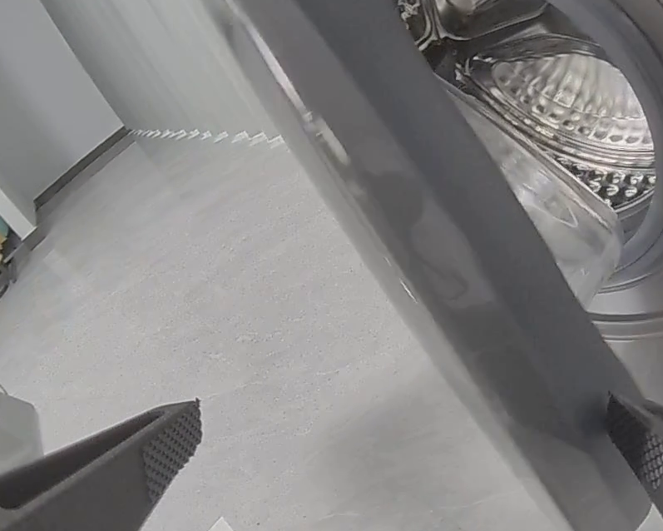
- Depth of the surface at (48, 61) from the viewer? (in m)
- 2.75m
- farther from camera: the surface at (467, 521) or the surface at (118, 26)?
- the surface at (118, 26)
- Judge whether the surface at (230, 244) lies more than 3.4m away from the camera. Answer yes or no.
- no
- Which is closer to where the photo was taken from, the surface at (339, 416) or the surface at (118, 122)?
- the surface at (339, 416)
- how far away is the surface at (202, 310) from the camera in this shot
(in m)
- 1.22m
